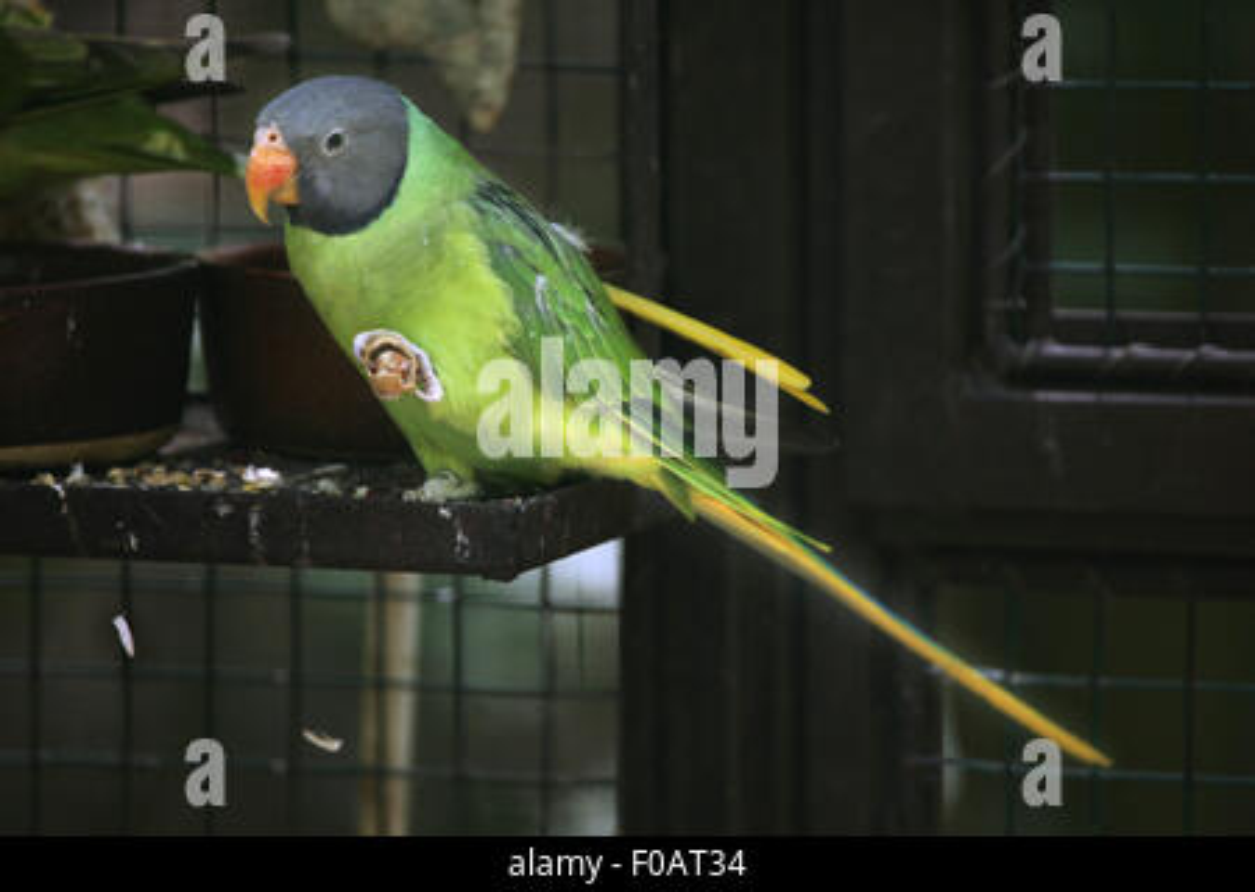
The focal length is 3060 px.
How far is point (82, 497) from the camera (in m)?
1.007
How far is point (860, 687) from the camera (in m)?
1.142
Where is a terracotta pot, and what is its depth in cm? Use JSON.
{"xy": [285, 363], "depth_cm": 106.9}
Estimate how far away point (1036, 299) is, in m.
1.113
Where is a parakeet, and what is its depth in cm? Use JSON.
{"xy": [506, 305], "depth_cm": 99.5}
